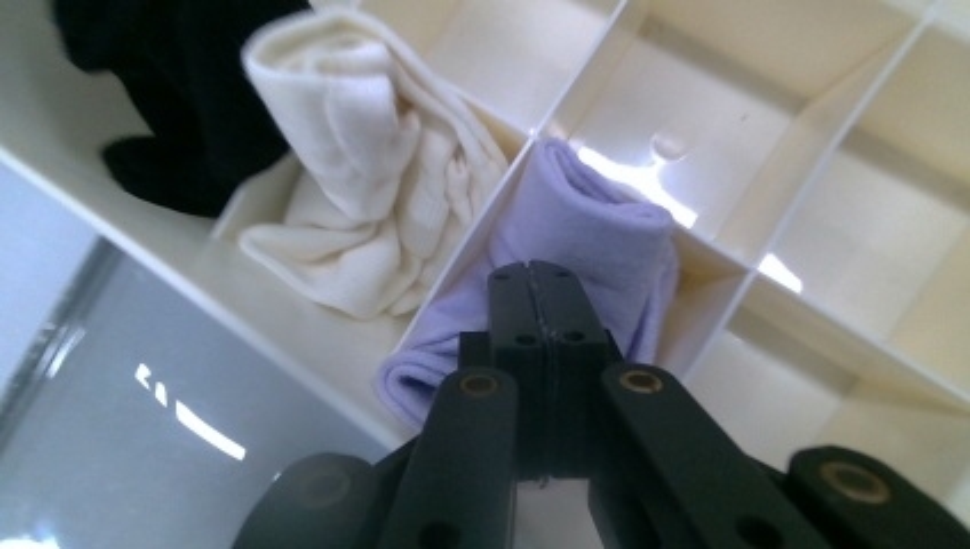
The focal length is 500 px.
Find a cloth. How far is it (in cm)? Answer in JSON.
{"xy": [399, 154], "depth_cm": 12.6}
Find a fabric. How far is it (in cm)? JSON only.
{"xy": [165, 42], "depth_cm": 10.3}
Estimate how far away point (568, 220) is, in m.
0.10
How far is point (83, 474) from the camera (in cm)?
18.9
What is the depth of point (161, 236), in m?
0.11
